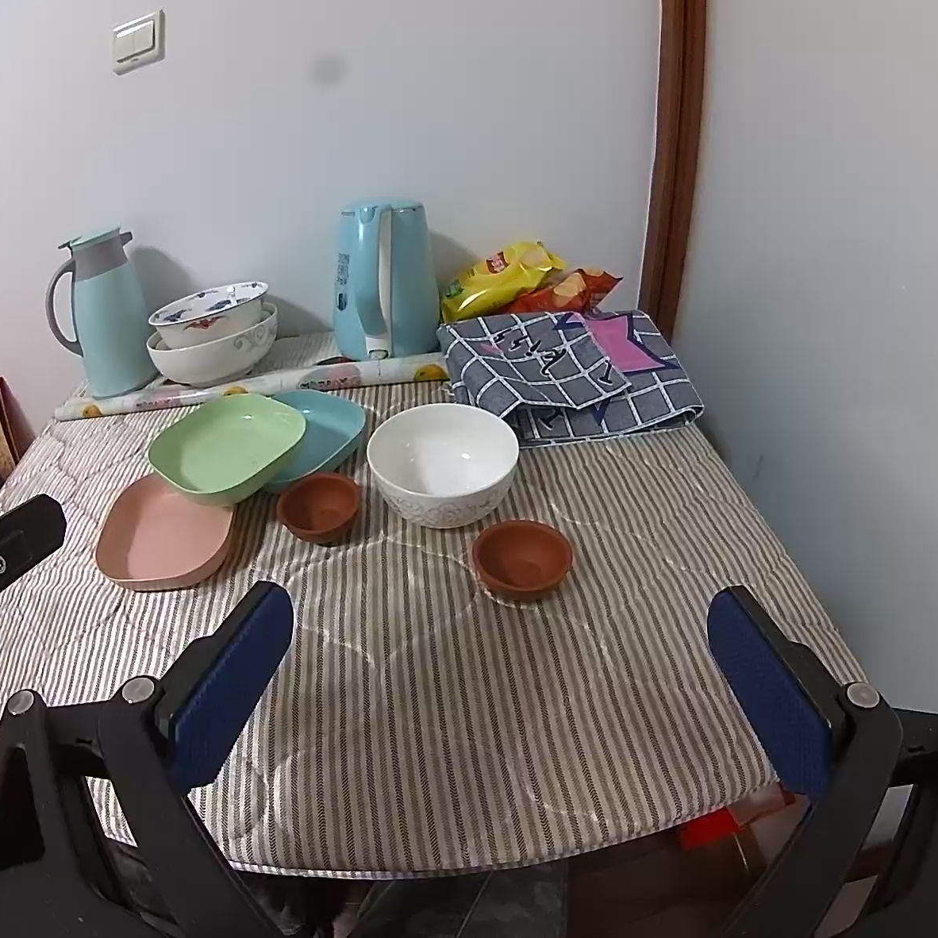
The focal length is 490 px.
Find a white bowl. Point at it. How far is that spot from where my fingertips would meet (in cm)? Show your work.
Where the fingertips would meet: pixel (505, 581), depth ≈ 12.9 cm
White bowl: pixel (444, 463), depth ≈ 43.4 cm
Forward = object depth - fingertip depth = 43.4 - 12.9 = 30.5 cm
Right of the fingertips ≈ -5.1 cm
Down from the fingertips ≈ -2.2 cm
Straight-line distance = √(forward² + right² + down²) = √(30.5² + (-5.1)² + (-2.2)²) = 31.0 cm
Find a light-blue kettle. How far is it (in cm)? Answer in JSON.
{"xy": [387, 284], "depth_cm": 54.5}
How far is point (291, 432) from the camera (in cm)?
41.9
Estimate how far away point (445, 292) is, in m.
0.648
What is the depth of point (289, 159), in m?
0.563
